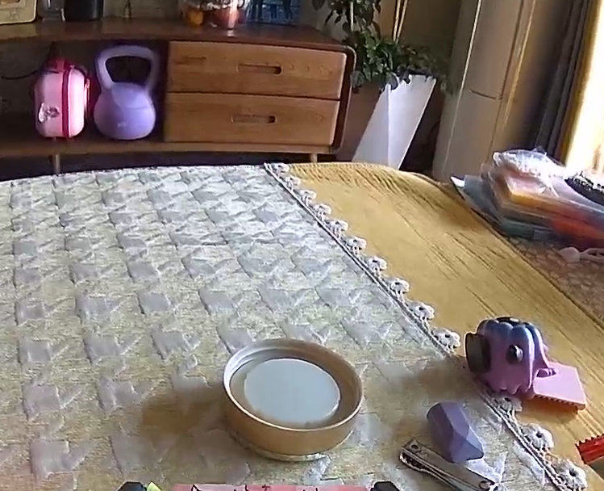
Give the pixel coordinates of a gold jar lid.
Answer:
[293, 396]

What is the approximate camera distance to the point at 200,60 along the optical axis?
5.109ft

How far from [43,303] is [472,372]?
0.29 meters

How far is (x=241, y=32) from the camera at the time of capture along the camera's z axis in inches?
64.30

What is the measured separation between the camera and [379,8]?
177.3 cm

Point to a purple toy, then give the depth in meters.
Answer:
[507, 354], 0.345 meters

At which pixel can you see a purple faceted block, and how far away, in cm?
[455,431], 31.2 cm

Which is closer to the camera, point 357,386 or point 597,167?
point 357,386

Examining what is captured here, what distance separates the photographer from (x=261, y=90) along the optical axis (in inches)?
64.55

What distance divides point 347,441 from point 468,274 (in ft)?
0.82

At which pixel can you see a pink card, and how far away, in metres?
(564, 388), 0.370 metres

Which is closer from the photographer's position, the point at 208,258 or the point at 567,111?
the point at 208,258

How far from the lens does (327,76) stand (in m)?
1.68

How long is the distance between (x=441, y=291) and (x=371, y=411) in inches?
6.57

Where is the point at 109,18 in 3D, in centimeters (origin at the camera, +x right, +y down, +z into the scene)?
(-56.5, -71.2, 169.3)

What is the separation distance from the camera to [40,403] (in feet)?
0.99

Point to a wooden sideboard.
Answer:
(23, 104)

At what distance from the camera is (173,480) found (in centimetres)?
27.2

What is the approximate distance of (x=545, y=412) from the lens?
0.36m

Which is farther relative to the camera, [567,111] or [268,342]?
[567,111]

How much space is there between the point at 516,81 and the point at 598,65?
0.912 ft

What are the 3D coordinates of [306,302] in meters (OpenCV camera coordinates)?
(0.003, 0.040, 0.432)
